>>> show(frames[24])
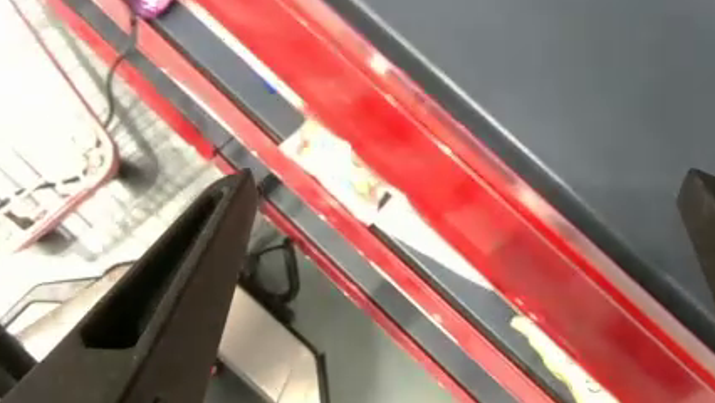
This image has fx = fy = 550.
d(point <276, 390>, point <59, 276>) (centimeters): 59.1
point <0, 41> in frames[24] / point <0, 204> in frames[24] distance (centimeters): 33.4
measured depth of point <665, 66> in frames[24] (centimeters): 17.4
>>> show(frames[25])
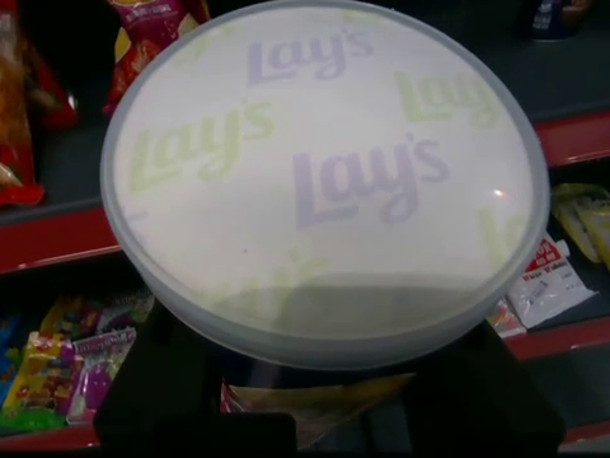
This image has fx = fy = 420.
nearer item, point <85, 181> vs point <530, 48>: point <85, 181>
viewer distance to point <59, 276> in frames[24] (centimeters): 119.2
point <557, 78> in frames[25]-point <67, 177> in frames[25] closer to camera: point <67, 177> in frames[25]
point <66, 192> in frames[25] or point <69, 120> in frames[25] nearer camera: point <66, 192> in frames[25]
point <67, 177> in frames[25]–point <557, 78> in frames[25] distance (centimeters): 48.6
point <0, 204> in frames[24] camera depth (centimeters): 115.2
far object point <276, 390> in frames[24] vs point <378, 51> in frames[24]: point <276, 390> in frames[24]
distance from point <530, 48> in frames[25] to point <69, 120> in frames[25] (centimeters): 53.4
